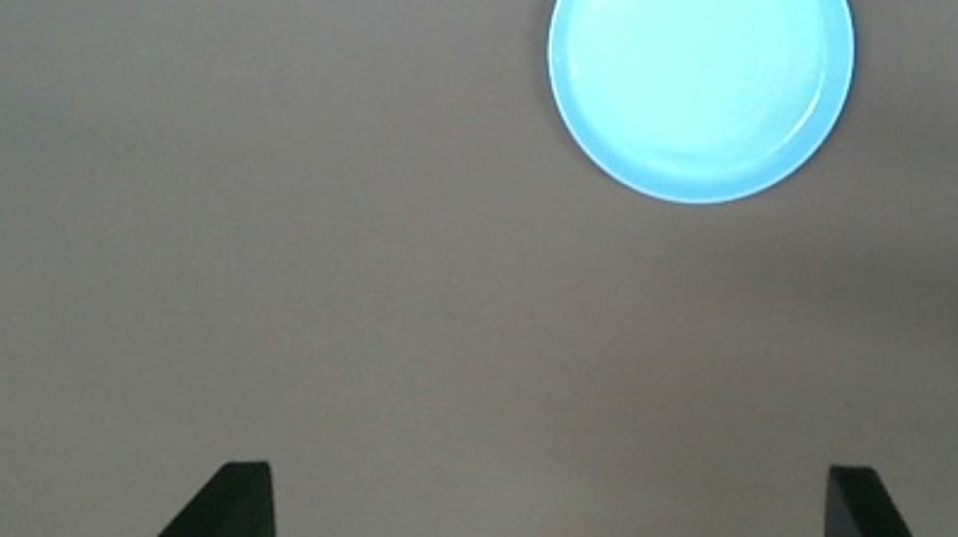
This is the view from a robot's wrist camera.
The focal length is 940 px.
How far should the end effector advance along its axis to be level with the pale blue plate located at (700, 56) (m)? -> 0.431 m.
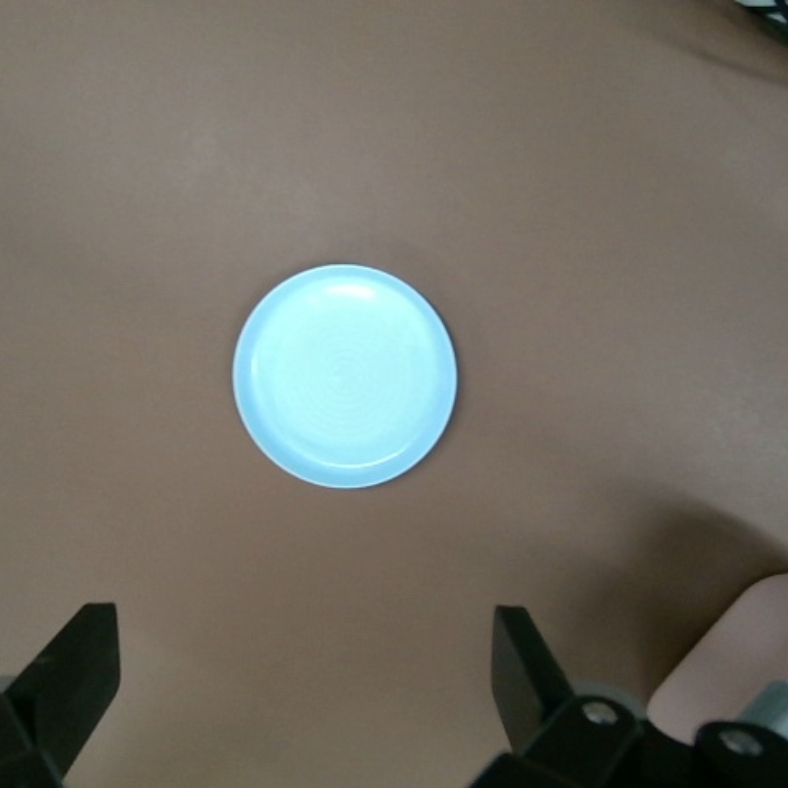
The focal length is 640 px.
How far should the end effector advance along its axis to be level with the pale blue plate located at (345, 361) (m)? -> 0.379 m.
